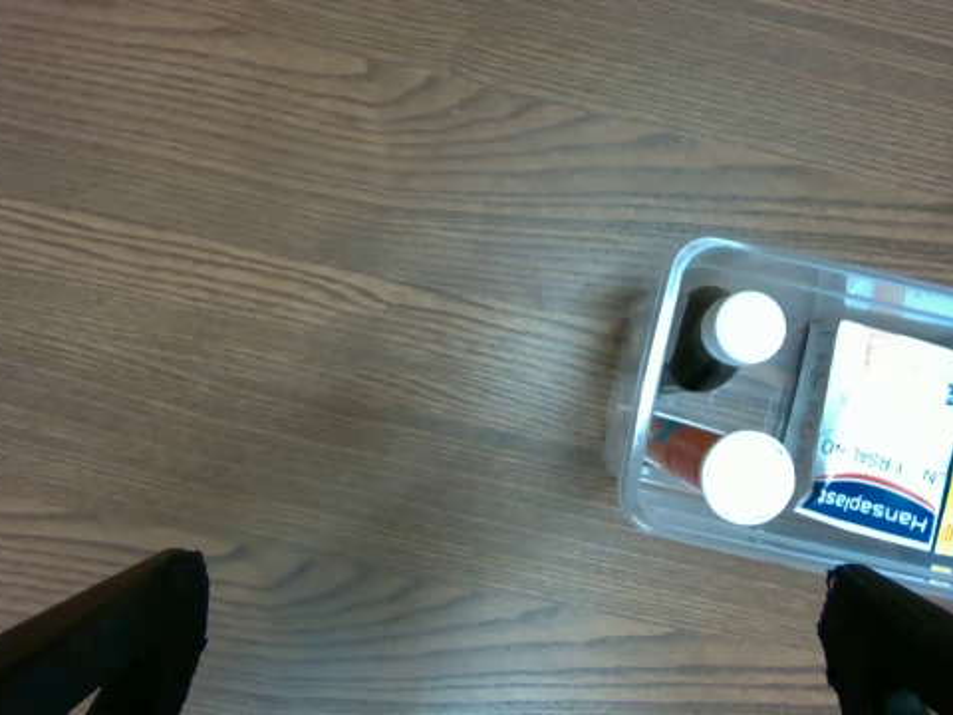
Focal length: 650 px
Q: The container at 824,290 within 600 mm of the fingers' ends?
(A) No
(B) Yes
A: B
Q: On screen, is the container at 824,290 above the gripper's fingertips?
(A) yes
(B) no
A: A
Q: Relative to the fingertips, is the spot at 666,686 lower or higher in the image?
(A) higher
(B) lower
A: B
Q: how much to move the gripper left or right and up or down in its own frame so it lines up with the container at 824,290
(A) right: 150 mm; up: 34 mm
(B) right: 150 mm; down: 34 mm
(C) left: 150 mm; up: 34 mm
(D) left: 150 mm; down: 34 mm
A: B
